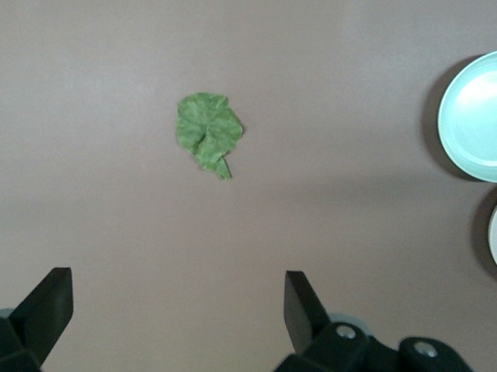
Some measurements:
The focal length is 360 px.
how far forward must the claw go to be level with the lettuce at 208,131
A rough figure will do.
43 centimeters.

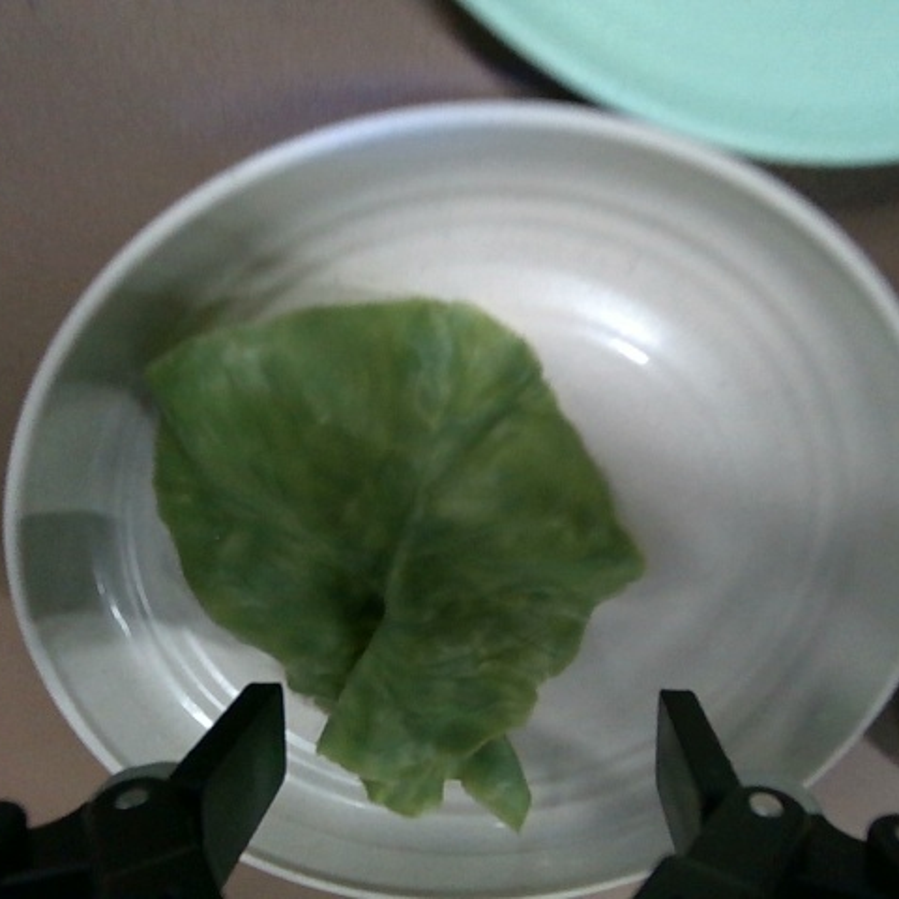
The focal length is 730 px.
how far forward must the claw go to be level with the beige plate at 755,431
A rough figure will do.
1 centimeter.

